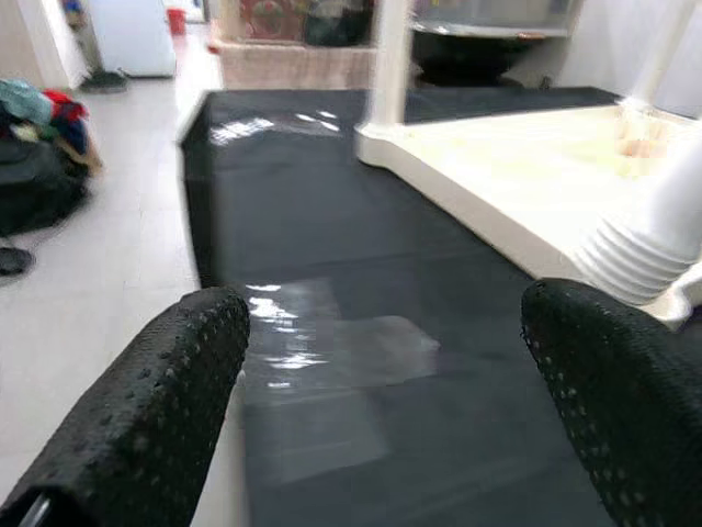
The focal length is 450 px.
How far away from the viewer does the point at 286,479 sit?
0.598ft

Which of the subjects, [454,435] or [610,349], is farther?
[454,435]

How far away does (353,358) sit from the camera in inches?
9.52

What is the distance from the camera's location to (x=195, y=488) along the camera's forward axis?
0.070 metres

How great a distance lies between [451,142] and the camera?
47.6 cm

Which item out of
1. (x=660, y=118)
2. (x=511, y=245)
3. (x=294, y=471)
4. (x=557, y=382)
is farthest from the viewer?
(x=660, y=118)

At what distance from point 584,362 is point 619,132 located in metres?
0.643

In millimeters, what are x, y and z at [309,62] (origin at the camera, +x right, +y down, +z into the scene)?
(-121, -530, 1175)

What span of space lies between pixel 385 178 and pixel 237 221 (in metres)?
0.164

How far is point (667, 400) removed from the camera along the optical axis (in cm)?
6.2

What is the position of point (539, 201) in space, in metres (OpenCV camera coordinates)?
(0.161, -0.053, 0.387)

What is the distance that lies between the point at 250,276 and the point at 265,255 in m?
0.028

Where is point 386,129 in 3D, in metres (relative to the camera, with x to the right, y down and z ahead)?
(0.033, -0.141, 0.473)

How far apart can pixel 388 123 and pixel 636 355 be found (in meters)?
0.436

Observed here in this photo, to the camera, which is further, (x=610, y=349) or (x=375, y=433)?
(x=375, y=433)

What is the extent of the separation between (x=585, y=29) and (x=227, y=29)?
851 millimetres

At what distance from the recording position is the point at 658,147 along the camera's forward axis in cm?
52.9

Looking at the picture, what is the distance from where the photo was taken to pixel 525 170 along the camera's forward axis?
448 millimetres

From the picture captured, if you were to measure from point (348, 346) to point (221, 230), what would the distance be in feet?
0.534

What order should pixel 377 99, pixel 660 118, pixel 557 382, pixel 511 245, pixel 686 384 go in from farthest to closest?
pixel 660 118
pixel 377 99
pixel 511 245
pixel 557 382
pixel 686 384

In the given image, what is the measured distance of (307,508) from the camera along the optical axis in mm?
172

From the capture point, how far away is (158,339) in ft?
0.236

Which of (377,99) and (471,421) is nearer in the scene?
(471,421)
